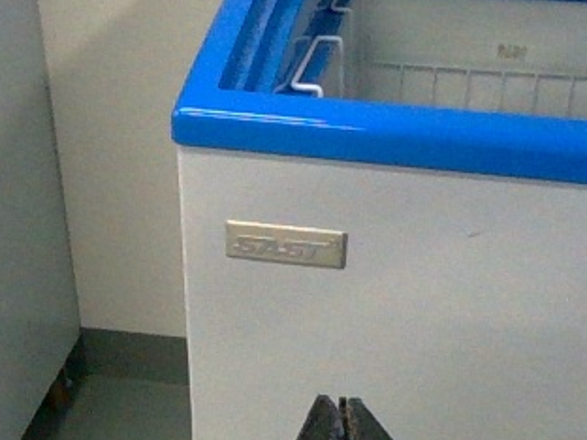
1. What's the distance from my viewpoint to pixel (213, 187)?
415 mm
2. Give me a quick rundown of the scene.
A white chest-style unit with a bright blue rim stands on a dark floor, with a small metallic badge on its front and wire baskets visible inside. Behind it is a cream wall with a dark baseboard, and a grey upright surface runs along the left edge. The dark tips of the gripper show at the bottom.
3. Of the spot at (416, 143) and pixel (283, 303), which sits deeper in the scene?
pixel (283, 303)
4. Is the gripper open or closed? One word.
Closed
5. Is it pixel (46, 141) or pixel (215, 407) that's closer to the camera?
pixel (215, 407)
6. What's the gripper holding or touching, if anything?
Nothing that I can see
